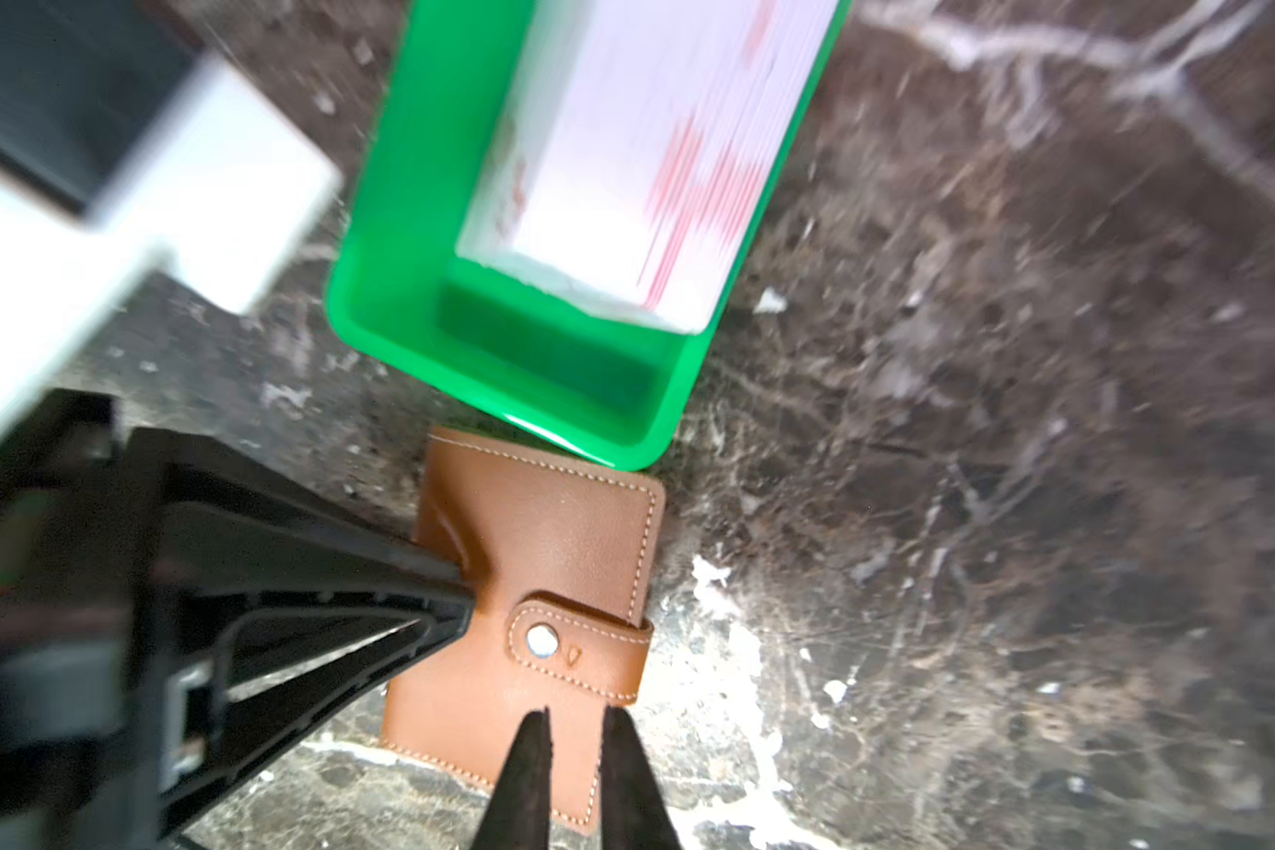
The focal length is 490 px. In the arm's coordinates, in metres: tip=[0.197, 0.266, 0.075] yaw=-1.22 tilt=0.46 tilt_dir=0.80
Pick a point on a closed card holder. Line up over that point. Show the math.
Closed card holder: at (558, 533)
Where the gripper would land: (602, 633)
Gap right in the image ≈ -0.013 m
Gap up in the image ≈ 0.026 m
Image right, in the arm's axes = (cos(yaw), sin(yaw)) = (cos(-1.22), sin(-1.22)) = (0.344, -0.939)
Image up, in the arm's axes = (-sin(yaw), cos(yaw)) = (0.939, 0.344)
Move = gap right * image right + gap up * image up = -0.013 * (0.344, -0.939) + 0.026 * (0.939, 0.344) = (0.020, 0.021) m
Goal = tip + move = (0.197, 0.266) + (0.020, 0.021) = (0.217, 0.287) m
Length of the move = sqrt(0.020^2 + 0.021^2) = 0.029 m
Lined up before moving (within 0.02 m)? 0.029 >= 0.02, so no
